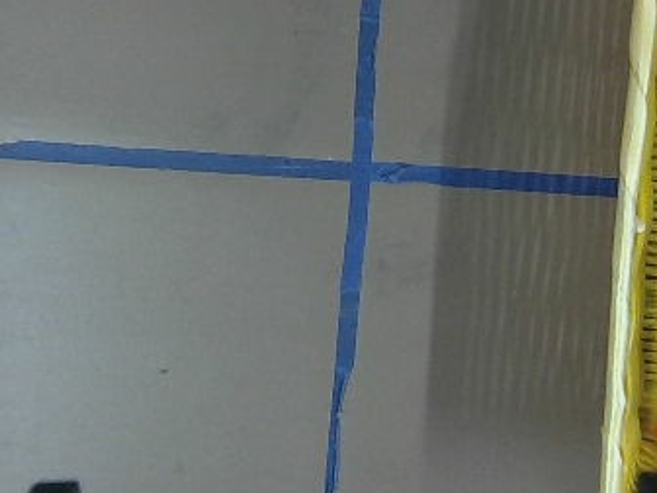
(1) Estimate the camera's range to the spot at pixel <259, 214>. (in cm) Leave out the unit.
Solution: 45.8
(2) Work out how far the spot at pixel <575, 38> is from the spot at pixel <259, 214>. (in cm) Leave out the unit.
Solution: 18.2
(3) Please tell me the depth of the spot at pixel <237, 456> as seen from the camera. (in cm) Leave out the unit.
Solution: 47.7
